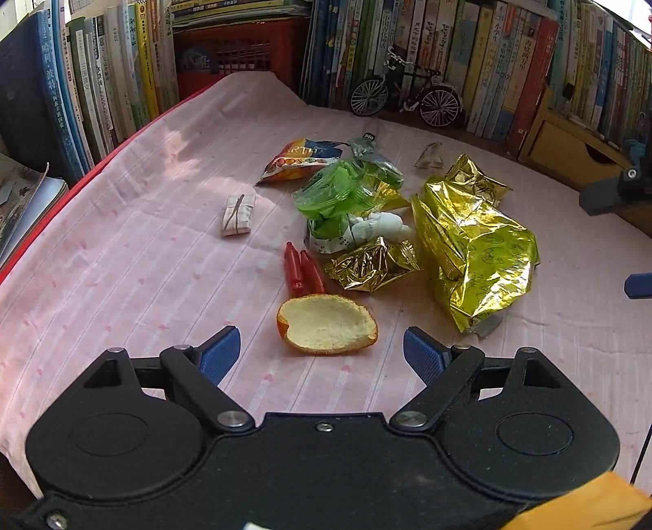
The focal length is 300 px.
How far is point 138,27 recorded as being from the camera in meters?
0.286

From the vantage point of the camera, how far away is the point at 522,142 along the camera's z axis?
365mm

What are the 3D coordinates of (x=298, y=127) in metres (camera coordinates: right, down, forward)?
(-0.034, -0.170, 0.374)

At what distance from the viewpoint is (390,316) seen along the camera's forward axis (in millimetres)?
211

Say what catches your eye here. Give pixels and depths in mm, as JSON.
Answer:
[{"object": "colourful snack bag", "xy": [302, 159], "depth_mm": 279}, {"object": "orange peel", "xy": [326, 324], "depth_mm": 195}, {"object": "red crate", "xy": [245, 53], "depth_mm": 382}, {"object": "folded paper packet", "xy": [237, 214], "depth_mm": 250}, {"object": "green wrapper", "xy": [338, 196], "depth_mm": 189}, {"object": "big gold foil bag", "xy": [473, 249], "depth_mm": 203}]

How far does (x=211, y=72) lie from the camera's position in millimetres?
422

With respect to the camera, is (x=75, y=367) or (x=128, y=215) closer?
(x=75, y=367)

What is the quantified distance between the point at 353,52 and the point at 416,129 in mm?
146

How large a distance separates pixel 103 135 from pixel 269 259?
31.5 cm

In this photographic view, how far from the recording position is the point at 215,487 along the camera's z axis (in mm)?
39

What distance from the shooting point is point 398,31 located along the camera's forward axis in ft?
1.111

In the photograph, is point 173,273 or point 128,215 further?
point 128,215

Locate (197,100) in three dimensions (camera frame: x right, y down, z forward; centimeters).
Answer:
(-16.4, -20.3, 33.5)

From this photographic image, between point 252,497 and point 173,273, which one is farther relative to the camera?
point 173,273

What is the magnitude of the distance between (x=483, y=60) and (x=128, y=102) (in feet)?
1.732

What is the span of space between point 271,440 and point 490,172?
397mm

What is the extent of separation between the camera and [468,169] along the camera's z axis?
11.66 inches

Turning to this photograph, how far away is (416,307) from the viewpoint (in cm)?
21.6
